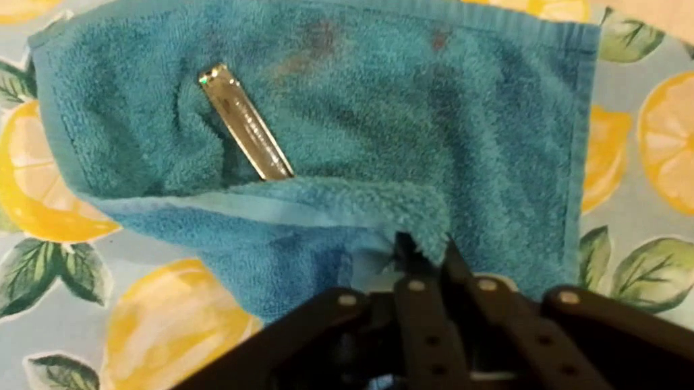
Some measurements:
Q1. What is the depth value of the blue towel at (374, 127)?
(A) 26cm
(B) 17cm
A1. A

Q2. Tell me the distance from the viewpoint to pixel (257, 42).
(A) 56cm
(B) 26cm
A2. B

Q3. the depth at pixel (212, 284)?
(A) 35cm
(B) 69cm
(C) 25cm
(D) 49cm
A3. C

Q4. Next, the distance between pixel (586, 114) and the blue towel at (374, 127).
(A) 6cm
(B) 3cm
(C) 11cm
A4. C

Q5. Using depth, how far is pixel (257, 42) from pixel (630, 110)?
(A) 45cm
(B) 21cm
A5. B

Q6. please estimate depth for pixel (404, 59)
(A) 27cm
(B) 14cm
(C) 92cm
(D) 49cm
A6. A

